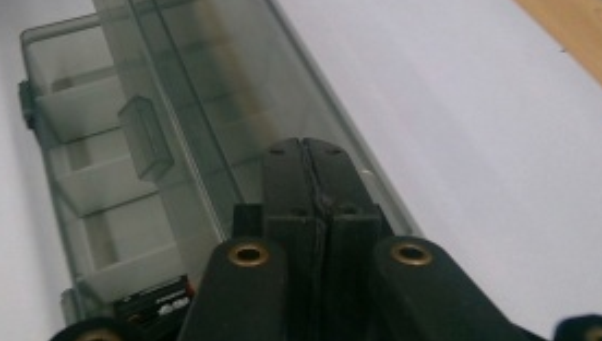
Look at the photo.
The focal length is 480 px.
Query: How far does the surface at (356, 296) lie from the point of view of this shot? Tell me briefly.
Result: Along the camera's viewing axis, the surface at (356, 296) is 82mm out.
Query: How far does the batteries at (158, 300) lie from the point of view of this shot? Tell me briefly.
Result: Along the camera's viewing axis, the batteries at (158, 300) is 203mm out.
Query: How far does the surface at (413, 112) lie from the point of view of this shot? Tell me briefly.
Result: Along the camera's viewing axis, the surface at (413, 112) is 298mm out.
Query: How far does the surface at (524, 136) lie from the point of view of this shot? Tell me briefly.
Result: Along the camera's viewing axis, the surface at (524, 136) is 299mm out.
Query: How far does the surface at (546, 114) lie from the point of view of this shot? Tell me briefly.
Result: Along the camera's viewing axis, the surface at (546, 114) is 310mm out.
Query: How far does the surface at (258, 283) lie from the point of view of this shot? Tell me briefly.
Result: Along the camera's viewing axis, the surface at (258, 283) is 65mm out.
